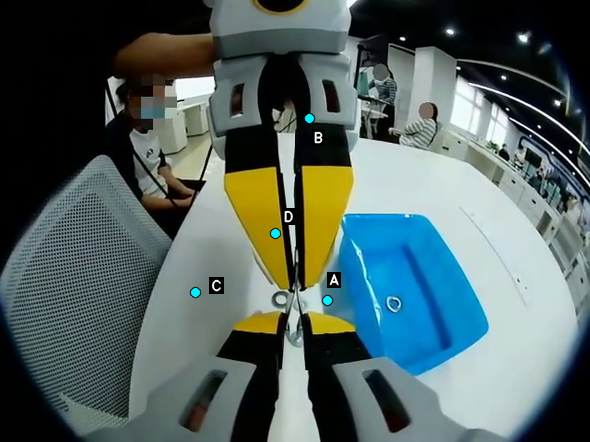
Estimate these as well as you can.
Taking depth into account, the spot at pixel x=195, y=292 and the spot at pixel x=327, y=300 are 138 mm apart.
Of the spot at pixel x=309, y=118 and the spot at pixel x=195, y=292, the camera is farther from the spot at pixel x=195, y=292.
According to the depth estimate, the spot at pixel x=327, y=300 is 183 mm from the camera.
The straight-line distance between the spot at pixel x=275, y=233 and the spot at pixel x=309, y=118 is 53 mm.
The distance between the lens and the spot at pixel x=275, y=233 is 70 mm.
